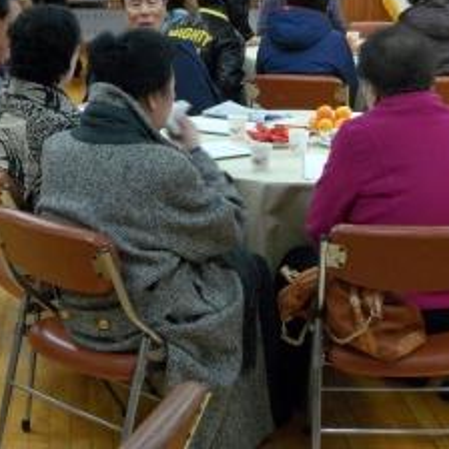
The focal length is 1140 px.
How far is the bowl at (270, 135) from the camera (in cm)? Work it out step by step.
Opposite edges: (246, 132), (289, 134)
Actual size ≈ 15.8 cm
Size in the image = √((289 − 246)² + (134 − 132)²) = 43 px
Distance = focal length × actual size ÷ size in the image = 1140 × 15.8 ÷ 43 = 418.9 cm
